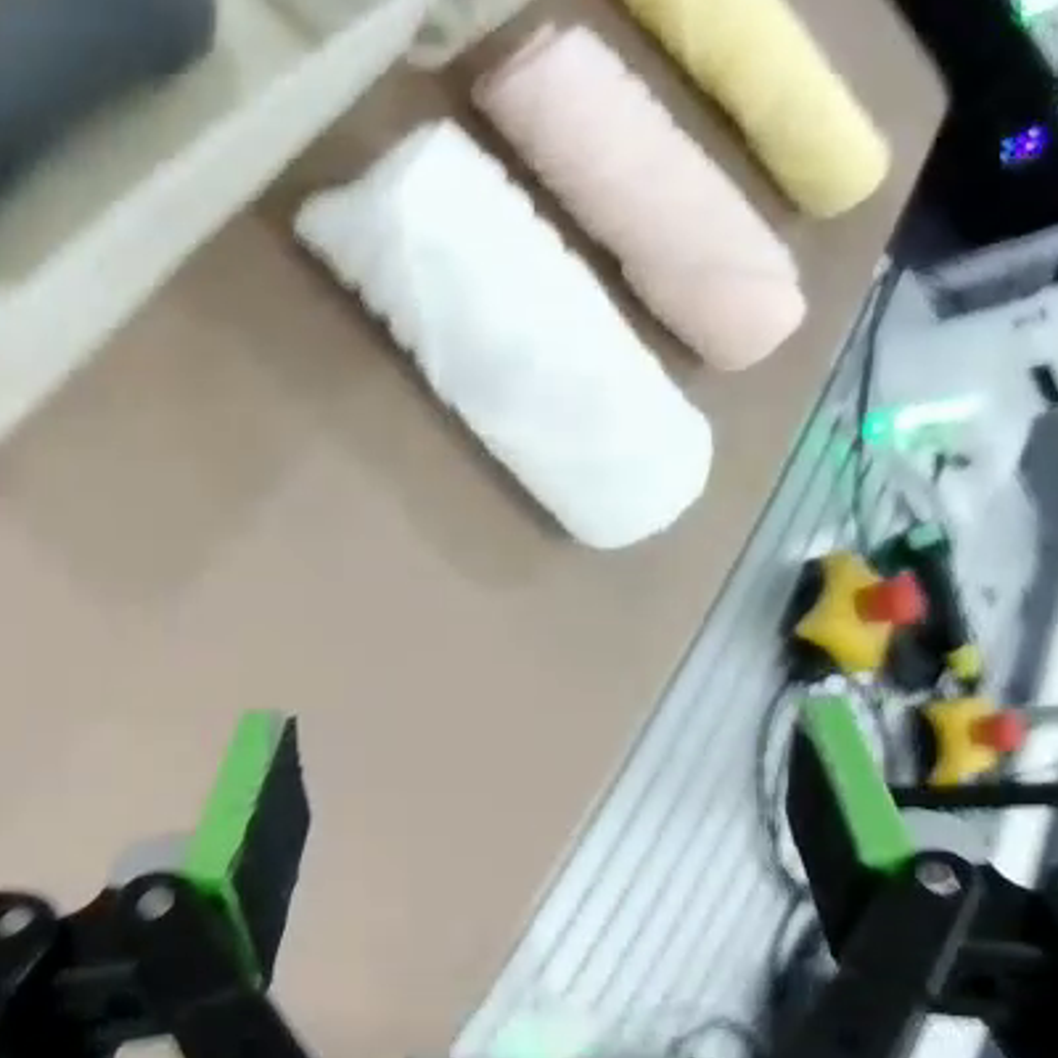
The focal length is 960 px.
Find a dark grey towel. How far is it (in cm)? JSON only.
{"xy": [107, 11], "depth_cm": 30.7}
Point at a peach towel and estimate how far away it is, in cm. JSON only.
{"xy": [644, 189], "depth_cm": 48.6}
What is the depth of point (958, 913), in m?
0.09
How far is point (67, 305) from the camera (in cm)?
25.8
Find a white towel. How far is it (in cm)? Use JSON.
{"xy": [443, 244], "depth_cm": 38.2}
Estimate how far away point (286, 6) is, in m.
0.42
